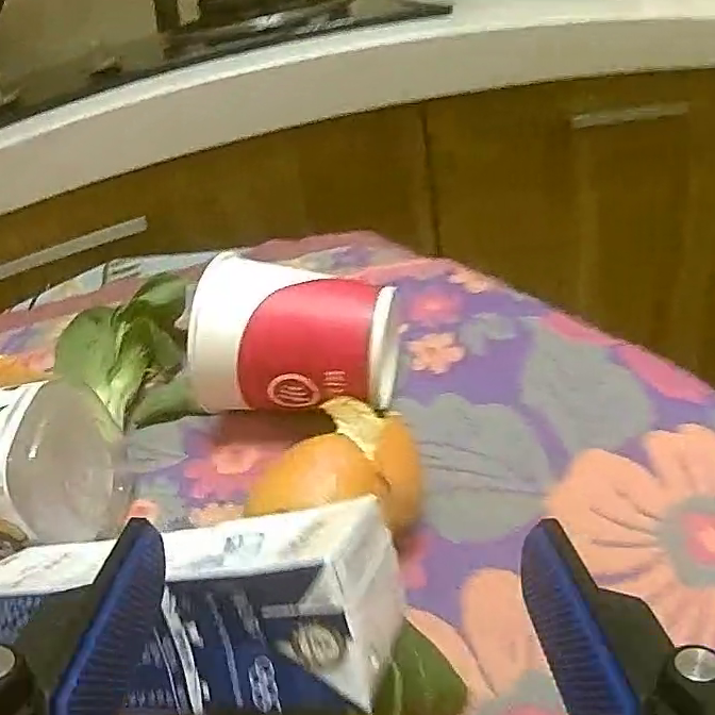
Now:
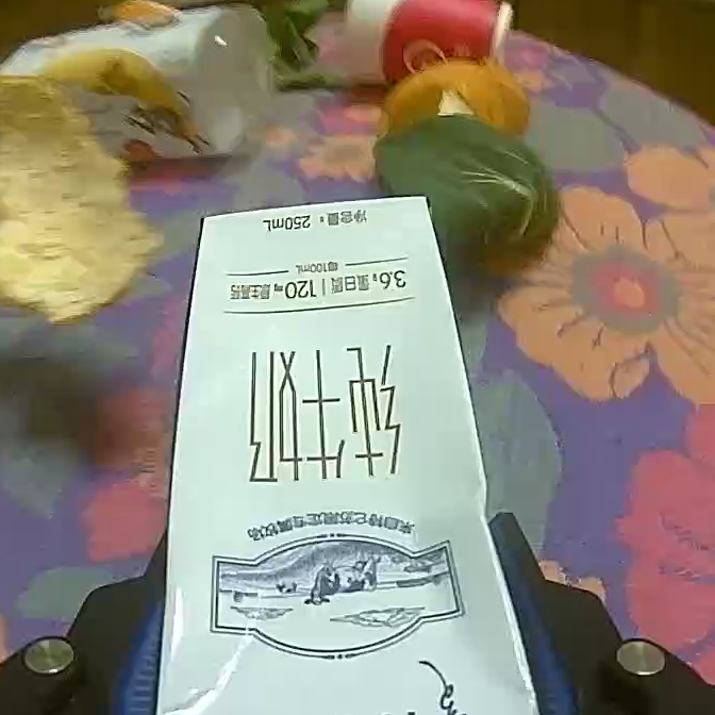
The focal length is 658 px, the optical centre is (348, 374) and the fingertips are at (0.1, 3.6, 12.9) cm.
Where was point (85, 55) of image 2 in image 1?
out of view
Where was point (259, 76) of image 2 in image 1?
[106, 443]
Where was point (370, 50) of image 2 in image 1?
[229, 385]
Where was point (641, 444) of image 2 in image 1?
out of view
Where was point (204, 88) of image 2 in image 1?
[24, 505]
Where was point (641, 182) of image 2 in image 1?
[568, 528]
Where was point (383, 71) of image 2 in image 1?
[248, 405]
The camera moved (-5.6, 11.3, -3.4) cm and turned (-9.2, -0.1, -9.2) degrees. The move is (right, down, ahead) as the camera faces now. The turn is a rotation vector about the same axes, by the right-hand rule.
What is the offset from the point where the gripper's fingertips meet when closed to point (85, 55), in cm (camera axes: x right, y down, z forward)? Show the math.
In image 1: out of view, so can't triangulate
Depth ~ 24.8 cm
Right of the camera ~ -11.6 cm
Down from the camera ~ -14.0 cm
Offset = (right, down, depth) - fingertips = (-11.6, -14.0, 24.8) - (0.1, 3.6, 12.9) = (-11.7, -17.6, 11.9) cm
Between the fingers? no
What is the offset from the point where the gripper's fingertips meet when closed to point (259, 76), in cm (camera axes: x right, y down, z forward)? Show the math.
In image 1: (106, 443)
Lens distortion: too large to triangulate
Depth ~ 29.1 cm
Right of the camera ~ -4.3 cm
Down from the camera ~ -14.4 cm
Offset = (right, down, depth) - fingertips = (-4.3, -14.4, 29.1) - (0.1, 3.6, 12.9) = (-4.4, -18.0, 16.2) cm
Between the fingers? no
